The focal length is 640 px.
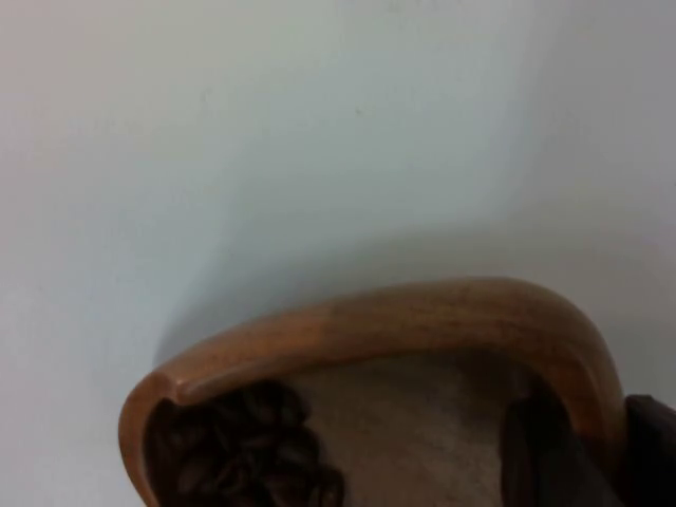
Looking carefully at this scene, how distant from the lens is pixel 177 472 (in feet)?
0.435

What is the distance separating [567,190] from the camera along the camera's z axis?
0.445ft

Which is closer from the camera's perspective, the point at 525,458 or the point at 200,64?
the point at 525,458

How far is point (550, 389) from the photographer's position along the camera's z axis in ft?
0.342

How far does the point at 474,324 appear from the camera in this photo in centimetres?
10.3

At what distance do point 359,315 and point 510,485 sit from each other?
4.0 centimetres

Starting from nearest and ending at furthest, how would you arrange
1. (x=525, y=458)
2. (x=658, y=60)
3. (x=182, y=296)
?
(x=525, y=458) < (x=658, y=60) < (x=182, y=296)

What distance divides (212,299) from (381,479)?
5.5 centimetres

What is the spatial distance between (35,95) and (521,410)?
128mm

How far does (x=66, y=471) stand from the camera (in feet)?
0.523

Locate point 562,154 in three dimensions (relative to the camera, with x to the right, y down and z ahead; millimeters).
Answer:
(47, -24, 135)

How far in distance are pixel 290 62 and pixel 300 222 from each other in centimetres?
3.5

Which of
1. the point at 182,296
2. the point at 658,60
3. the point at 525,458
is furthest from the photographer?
the point at 182,296

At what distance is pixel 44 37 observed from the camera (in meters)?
0.151

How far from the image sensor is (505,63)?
136 millimetres

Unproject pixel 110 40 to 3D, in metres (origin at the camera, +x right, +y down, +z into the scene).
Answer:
(-0.052, -0.053, 0.149)

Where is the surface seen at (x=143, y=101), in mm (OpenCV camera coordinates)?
(-44, -39, 149)

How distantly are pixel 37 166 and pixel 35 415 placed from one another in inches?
2.39

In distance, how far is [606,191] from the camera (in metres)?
0.134

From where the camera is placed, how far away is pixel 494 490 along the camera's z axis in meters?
0.136

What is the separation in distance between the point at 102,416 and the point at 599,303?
117 millimetres

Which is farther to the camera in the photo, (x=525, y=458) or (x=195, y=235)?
(x=195, y=235)

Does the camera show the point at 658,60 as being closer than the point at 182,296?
Yes
